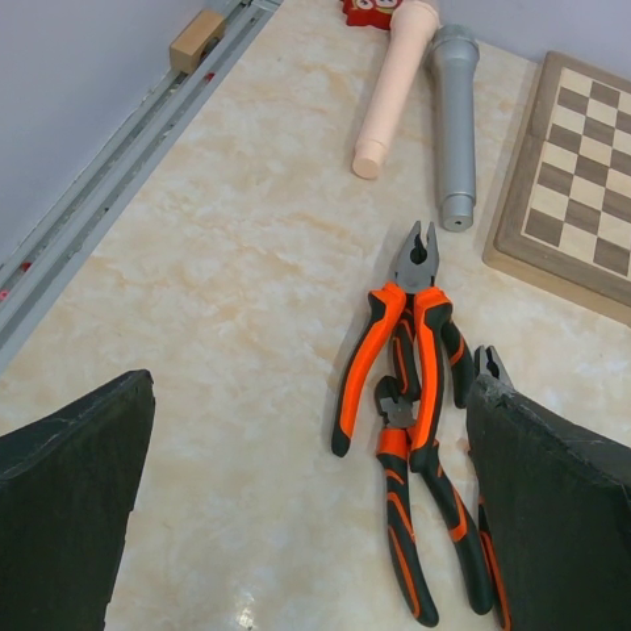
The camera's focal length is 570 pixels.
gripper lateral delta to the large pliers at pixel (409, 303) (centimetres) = 7.6 right
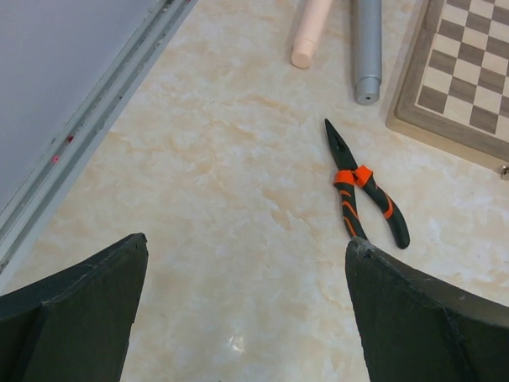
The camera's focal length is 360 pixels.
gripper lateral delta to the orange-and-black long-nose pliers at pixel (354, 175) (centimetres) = 11.8 right
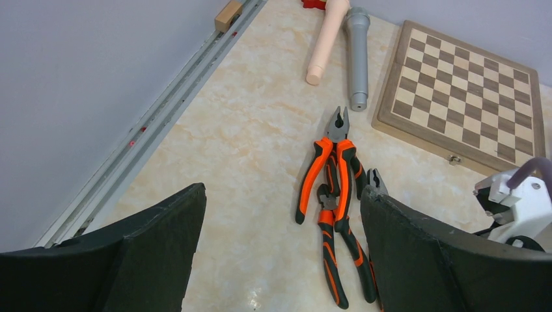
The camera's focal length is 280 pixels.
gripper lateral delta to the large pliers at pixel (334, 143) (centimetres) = 7.9 right
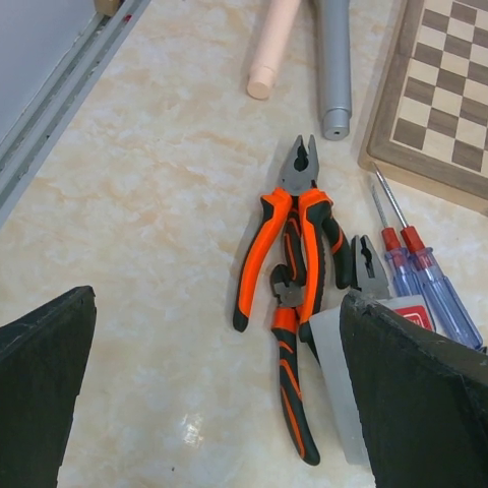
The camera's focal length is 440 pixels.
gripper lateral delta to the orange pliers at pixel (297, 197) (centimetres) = 7.4 right
